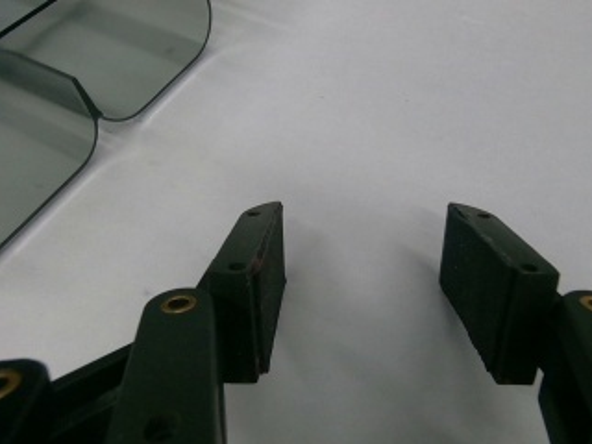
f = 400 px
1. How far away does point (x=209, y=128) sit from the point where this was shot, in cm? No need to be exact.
About 14 cm.
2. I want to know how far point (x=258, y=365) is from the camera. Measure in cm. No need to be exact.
About 7 cm.
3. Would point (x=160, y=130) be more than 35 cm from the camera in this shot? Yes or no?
No.
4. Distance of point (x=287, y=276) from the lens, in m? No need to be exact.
About 0.11 m.
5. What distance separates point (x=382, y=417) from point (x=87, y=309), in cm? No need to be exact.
About 8 cm.
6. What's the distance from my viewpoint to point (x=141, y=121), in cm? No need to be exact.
About 14 cm.
